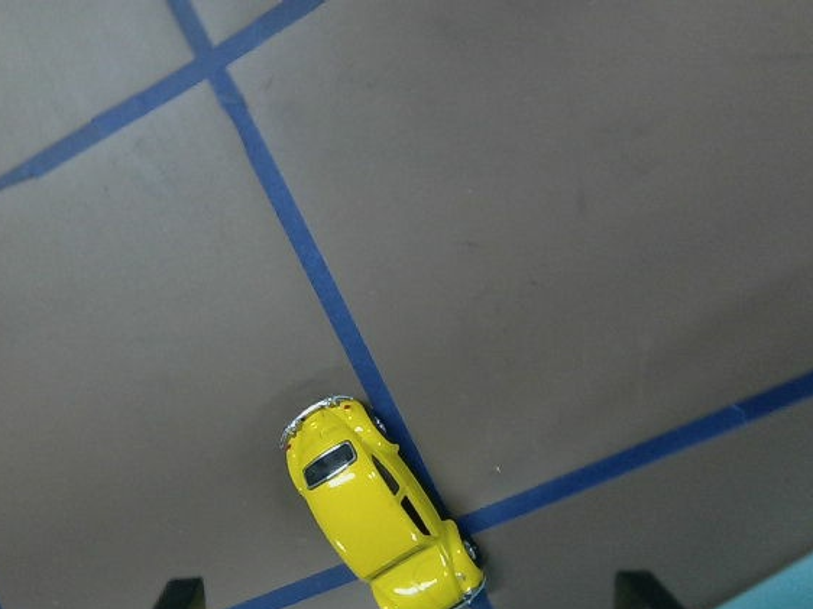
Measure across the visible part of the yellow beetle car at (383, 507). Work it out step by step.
Physical size ~ 4.6 cm
Edges: (334, 546), (418, 482)
Size in the image = sqrt((418 - 334)**2 + (546 - 482)**2) = 106 px
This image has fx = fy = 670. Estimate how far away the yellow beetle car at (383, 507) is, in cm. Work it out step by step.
Depth = focal length * physical size / size in the image = 670 * 4.6 / 106 = 29.1 cm
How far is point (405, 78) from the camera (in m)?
0.286
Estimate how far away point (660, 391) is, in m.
0.286
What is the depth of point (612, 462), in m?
0.293
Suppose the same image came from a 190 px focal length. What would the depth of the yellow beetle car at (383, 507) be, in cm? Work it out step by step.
Depth = focal length * physical size / size in the image = 190 * 4.6 / 106 = 8.2 cm
